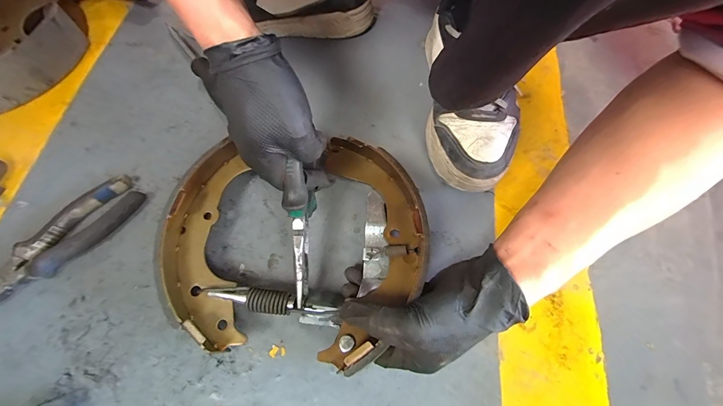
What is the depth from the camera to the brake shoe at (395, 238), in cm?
31.8
